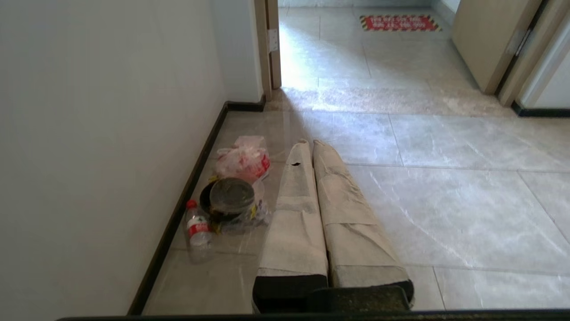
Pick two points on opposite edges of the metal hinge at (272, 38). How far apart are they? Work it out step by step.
Real span: about 9.6 cm
Edge pixels: (272, 29), (273, 50)
Apparent span = sqrt((273 - 272)^2 + (50 - 29)^2) = 21 px
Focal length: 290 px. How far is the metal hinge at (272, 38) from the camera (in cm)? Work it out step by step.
Depth = focal length * real span / apparent span = 290 * 9.6 / 21 = 132.6 cm
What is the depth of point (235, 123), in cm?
134.0
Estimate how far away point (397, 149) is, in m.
1.164
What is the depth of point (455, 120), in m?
1.305
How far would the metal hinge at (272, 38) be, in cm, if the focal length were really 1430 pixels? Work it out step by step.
Depth = focal length * real span / apparent span = 1430 * 9.6 / 21 = 653.7 cm
